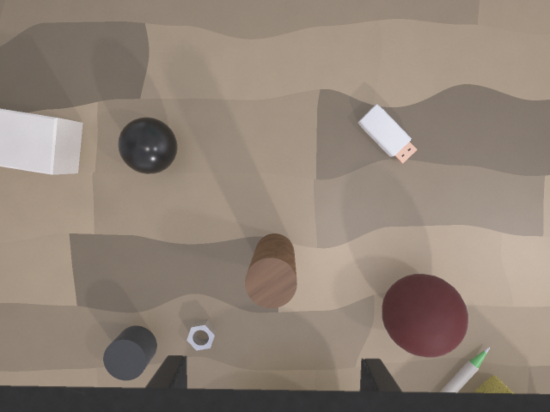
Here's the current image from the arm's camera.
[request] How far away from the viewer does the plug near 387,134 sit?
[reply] The distance from the camera to the plug near 387,134 comes out to 27.0 centimeters.
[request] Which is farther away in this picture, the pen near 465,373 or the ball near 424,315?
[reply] Between the pen near 465,373 and the ball near 424,315, the greater distance from the camera belongs to the pen.
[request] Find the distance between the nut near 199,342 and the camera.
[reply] The range from the camera to the nut near 199,342 is 29.8 centimeters.
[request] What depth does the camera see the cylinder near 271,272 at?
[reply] Looking through the camera, the cylinder near 271,272 is about 21.8 centimeters away.
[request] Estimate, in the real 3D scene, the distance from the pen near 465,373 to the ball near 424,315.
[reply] The vector from the pen near 465,373 to the ball near 424,315 has a length of 9.5 centimeters.
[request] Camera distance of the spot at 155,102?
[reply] Looking through the camera, the spot at 155,102 is about 28.2 centimeters away.
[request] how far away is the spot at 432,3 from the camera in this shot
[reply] The spot at 432,3 lies at roughly 26.8 centimeters from the camera.
